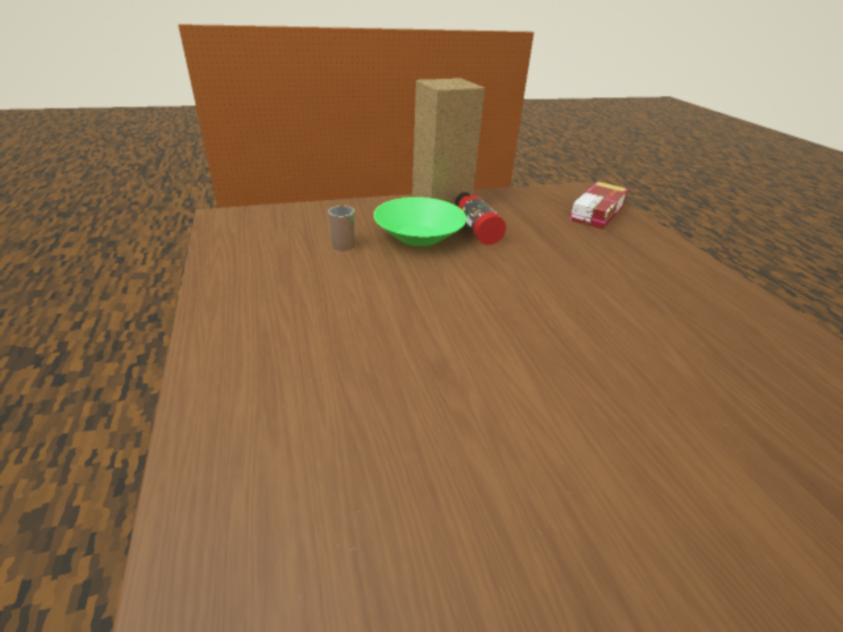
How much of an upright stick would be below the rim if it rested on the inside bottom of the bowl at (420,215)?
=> 0.030 m
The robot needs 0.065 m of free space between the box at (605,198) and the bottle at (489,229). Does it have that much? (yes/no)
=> yes
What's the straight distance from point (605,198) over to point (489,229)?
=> 0.235 m
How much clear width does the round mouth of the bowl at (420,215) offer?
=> 0.128 m
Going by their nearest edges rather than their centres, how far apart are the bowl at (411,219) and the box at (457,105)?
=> 0.008 m
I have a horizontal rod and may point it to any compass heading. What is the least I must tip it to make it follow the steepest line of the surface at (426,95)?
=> 90 degrees
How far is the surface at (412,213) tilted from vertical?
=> 48 degrees
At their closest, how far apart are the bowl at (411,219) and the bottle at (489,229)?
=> 0.007 m
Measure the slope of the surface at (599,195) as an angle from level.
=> 0 degrees
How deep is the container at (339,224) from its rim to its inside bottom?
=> 0.049 m
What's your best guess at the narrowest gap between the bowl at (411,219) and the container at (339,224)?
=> 0.030 m
